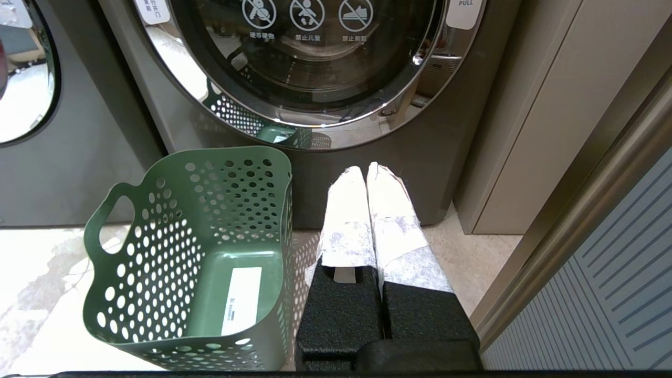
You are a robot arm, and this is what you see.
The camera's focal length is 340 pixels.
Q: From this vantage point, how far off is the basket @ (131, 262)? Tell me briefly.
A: It's about 22.1 inches away.
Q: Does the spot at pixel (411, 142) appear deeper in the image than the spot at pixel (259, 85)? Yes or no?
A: Yes.
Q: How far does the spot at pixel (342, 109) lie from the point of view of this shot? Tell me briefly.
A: Approximately 24.8 inches.
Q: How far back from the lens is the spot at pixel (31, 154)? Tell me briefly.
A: 28.8 inches from the camera.
